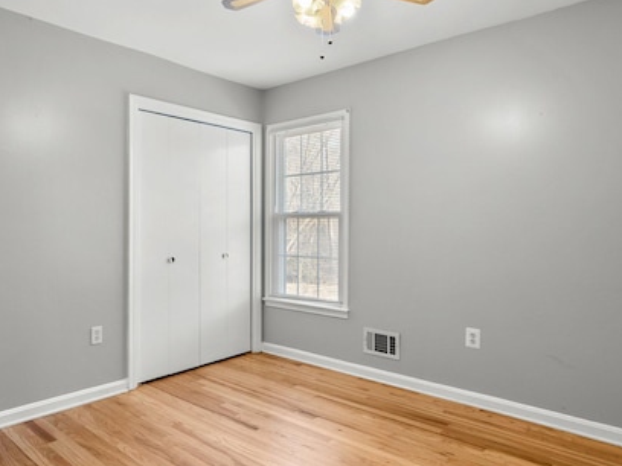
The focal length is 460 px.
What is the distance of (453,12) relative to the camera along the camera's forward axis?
2.76 m

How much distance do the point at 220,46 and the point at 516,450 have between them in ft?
10.1

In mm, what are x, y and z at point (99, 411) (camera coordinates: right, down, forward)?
(-1344, 1133, 2828)

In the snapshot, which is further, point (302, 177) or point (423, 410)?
point (302, 177)

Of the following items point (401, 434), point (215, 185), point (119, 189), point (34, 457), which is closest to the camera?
point (34, 457)

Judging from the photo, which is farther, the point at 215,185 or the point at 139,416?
the point at 215,185

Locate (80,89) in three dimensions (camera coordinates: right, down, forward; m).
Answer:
(-1.53, -0.95, 2.90)

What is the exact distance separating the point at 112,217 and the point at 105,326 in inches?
30.0

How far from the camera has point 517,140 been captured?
115 inches

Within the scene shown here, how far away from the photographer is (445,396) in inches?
126

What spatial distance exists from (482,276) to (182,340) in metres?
2.27

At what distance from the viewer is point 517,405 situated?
2939mm

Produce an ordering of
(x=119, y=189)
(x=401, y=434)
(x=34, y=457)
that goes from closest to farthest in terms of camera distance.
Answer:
(x=34, y=457)
(x=401, y=434)
(x=119, y=189)

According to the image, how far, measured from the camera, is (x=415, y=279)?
10.9 ft

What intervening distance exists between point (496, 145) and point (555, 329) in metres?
1.17

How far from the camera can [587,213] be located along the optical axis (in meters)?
2.70

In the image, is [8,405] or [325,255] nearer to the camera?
[8,405]

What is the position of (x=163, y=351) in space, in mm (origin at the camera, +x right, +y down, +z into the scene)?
(-1140, 906, 3460)

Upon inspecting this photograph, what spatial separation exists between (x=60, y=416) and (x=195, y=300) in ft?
4.16

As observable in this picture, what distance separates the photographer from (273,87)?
4151mm

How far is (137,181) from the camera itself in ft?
10.6

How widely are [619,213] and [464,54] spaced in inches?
53.4

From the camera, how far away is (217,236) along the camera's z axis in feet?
12.6
